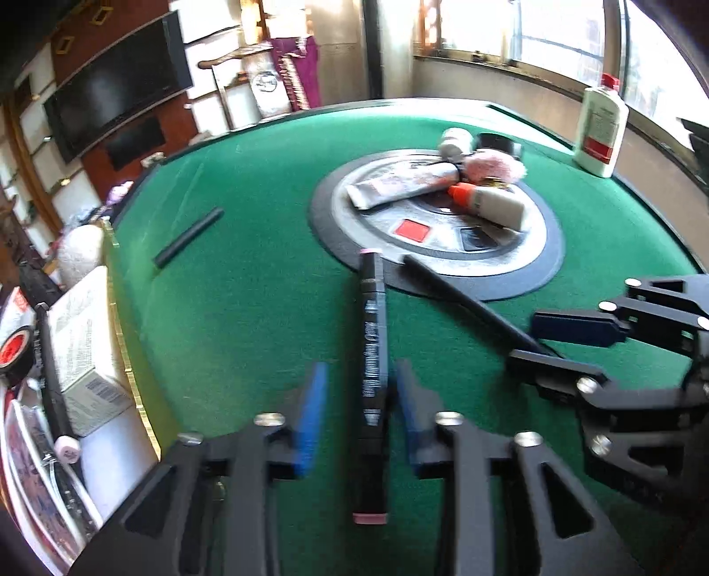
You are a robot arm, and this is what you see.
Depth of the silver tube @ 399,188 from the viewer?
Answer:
Somewhere near 21.1 cm.
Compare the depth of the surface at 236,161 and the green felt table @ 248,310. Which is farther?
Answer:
The surface at 236,161, by depth.
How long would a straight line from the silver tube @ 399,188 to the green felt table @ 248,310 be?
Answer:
The distance is about 15.2 cm.
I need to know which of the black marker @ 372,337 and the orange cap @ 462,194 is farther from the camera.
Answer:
It's the orange cap.
